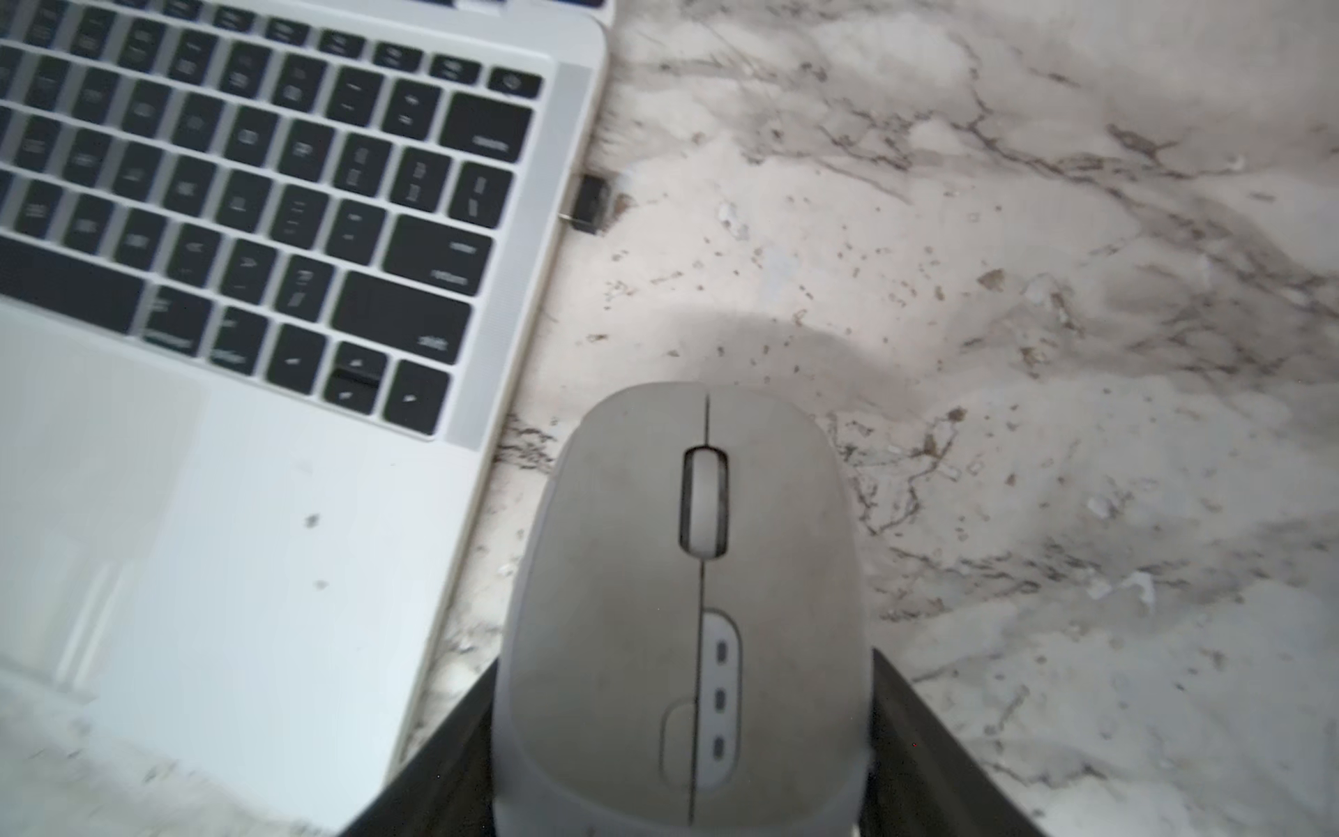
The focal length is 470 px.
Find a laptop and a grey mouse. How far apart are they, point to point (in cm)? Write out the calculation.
Laptop: at (286, 178), depth ≈ 13.8 cm
Grey mouse: at (681, 699), depth ≈ 6.3 cm
Offset in the image plane ≈ 15.3 cm
Depth offset = 13.8 − 6.3 = 7.5 cm
Total distance = √(offset in the image plane² + depth offset²) = √(15.3² + 7.5²) = 17.0 cm
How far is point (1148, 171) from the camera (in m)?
0.12
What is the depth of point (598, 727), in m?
0.06
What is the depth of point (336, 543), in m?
0.12
